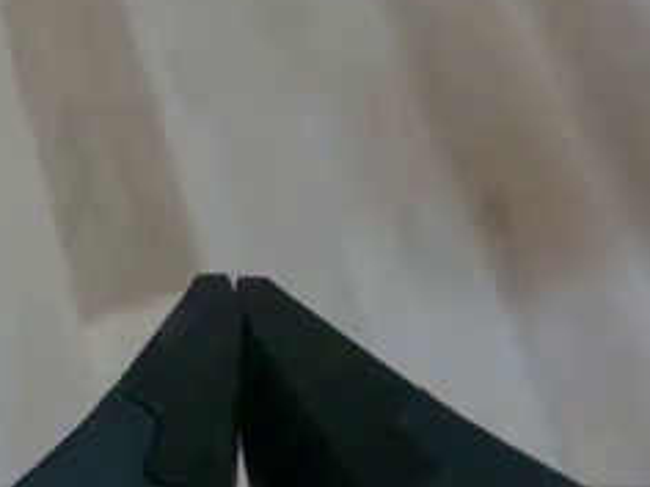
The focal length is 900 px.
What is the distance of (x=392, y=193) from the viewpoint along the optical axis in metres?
0.31

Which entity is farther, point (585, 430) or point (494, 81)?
point (494, 81)

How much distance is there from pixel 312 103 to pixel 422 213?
0.174 ft

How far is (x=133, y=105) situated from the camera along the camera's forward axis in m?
0.32

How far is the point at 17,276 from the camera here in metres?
0.30

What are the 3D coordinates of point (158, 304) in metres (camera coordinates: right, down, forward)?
(-0.057, 0.021, 0.303)

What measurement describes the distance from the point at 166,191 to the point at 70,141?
41mm

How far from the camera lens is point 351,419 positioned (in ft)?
0.24

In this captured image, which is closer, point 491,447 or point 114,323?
point 491,447

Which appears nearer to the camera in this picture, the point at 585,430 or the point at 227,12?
the point at 585,430

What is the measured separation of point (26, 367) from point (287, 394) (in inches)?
9.50

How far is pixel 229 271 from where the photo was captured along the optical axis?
0.30 metres

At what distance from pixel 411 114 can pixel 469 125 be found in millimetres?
19

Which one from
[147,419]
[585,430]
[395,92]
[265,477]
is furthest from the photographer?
[395,92]

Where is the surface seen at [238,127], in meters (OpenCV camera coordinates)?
(-0.031, -0.041, 0.313)

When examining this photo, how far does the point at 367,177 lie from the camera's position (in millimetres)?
310

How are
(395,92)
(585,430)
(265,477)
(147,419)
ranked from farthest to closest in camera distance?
(395,92)
(585,430)
(265,477)
(147,419)

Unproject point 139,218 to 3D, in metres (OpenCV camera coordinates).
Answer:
(-0.065, -0.008, 0.308)

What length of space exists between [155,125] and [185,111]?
0.01 meters

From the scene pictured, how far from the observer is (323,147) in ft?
1.02

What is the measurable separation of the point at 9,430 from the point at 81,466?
254 millimetres

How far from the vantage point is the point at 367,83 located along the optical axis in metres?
0.32

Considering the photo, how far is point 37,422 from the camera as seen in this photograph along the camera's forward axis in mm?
295
